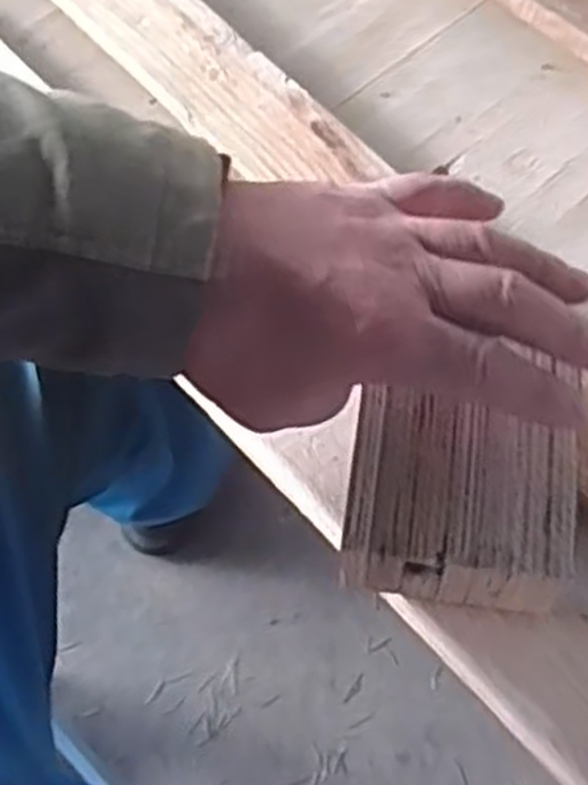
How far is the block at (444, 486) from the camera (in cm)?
40.4
